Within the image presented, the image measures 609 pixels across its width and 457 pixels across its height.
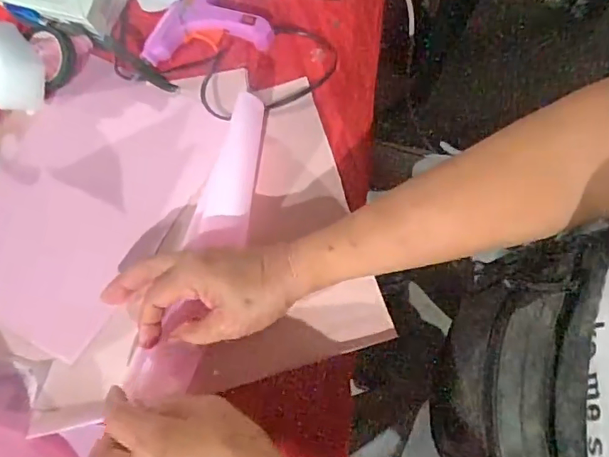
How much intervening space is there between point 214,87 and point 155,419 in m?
0.308

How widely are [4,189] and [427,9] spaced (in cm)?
60.1

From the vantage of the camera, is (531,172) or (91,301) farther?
(91,301)

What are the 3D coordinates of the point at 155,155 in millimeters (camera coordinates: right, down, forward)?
(-137, -68, 458)

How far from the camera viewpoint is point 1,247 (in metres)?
0.436

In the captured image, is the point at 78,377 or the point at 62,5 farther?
the point at 62,5

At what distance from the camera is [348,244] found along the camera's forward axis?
347 mm

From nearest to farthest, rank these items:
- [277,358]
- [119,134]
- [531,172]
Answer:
[531,172], [277,358], [119,134]

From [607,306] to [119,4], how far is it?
0.501 meters

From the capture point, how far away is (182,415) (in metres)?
0.317

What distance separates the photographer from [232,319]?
35.4 centimetres

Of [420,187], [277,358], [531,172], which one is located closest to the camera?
[531,172]

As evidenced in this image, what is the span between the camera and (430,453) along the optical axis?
384 mm

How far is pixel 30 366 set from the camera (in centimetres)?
39.0

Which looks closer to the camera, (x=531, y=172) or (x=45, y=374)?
(x=531, y=172)

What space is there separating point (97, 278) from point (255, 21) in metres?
0.283

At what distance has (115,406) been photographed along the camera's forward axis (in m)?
0.327

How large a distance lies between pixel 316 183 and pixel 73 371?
0.246m

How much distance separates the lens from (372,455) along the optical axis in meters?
0.407

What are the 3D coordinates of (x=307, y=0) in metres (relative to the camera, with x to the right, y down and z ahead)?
(0.003, -0.242, 0.519)

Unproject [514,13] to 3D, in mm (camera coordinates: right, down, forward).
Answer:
(311, -319, 724)

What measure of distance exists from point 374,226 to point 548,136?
0.122 meters

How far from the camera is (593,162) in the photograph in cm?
28.6
